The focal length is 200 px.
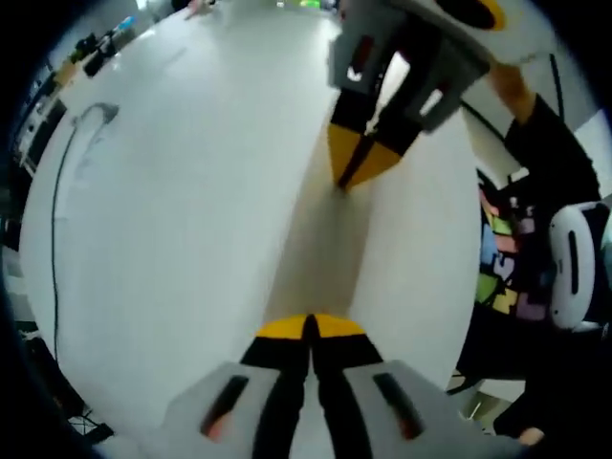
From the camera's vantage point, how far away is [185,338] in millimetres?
125

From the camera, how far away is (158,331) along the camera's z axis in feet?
0.40

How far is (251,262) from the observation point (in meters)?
0.15

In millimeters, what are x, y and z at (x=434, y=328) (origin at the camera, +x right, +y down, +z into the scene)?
(124, 103, 154)

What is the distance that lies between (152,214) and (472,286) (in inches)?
13.93

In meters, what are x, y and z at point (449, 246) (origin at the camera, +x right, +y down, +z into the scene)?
(0.149, 0.022, 0.178)

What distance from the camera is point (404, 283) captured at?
0.531ft

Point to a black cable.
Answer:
(54, 229)

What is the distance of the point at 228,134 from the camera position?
0.577ft

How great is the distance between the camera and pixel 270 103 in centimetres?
19.2

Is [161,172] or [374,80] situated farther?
[161,172]

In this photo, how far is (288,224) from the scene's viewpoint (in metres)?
0.16

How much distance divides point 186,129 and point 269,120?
0.315 ft

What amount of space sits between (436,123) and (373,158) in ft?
0.15

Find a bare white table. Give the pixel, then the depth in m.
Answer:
(191, 220), 0.151 m

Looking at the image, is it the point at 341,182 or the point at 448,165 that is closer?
the point at 341,182

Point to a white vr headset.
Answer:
(574,263)

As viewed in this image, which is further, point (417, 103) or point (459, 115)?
point (459, 115)

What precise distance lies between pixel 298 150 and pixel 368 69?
112 mm

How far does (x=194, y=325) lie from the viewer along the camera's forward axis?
0.13 m
